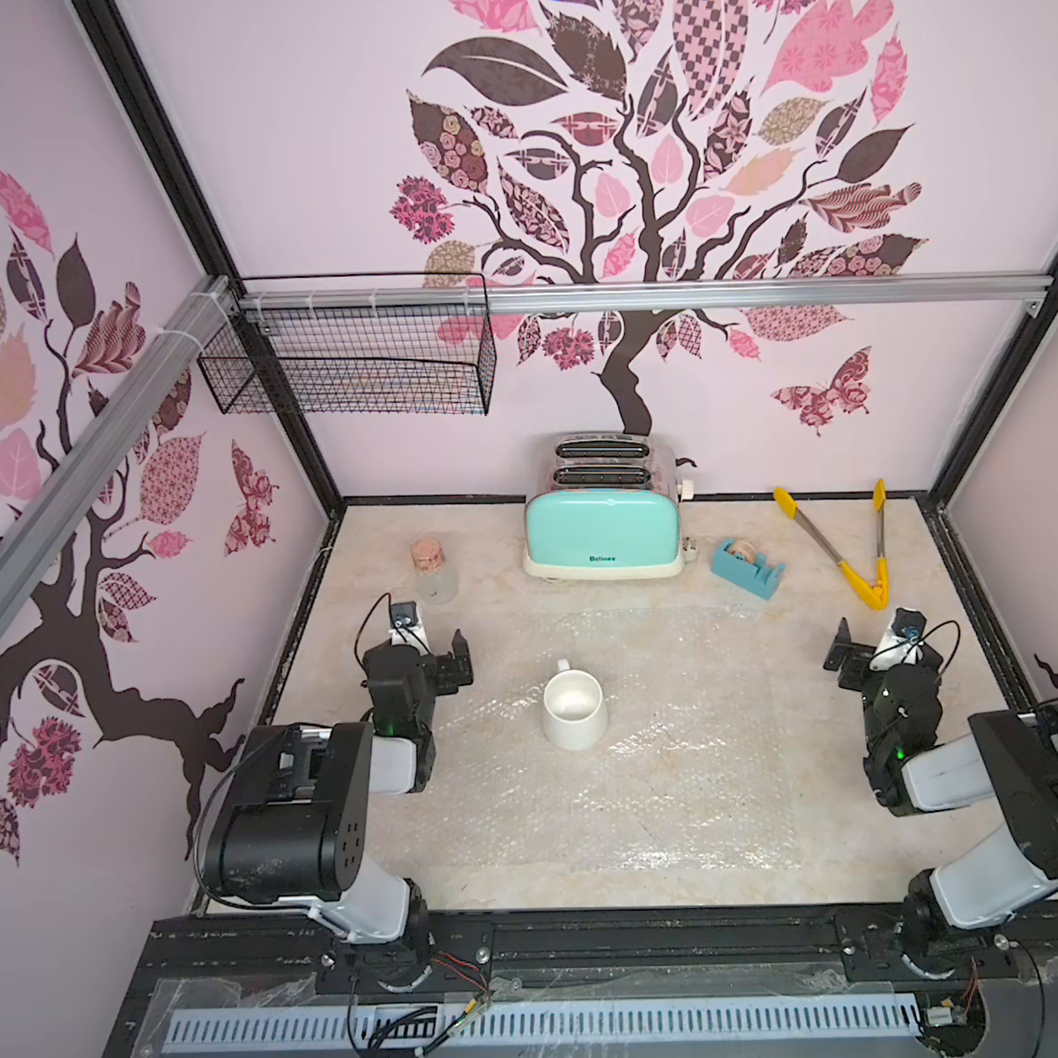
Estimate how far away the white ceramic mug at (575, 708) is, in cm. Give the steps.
Physical size ~ 12.3 cm
Endpoints: (575, 666), (575, 750)
Size in pixels = 750 - 666 = 84 px
Focal length ~ 640 px
Distance = focal length * physical size / size in pixels = 640 * 12.3 / 84 = 93.7 cm
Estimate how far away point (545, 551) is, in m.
1.075
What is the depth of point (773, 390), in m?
1.120
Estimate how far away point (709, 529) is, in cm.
120.4
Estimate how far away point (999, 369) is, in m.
1.052
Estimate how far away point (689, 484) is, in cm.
106.0
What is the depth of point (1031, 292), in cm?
94.2
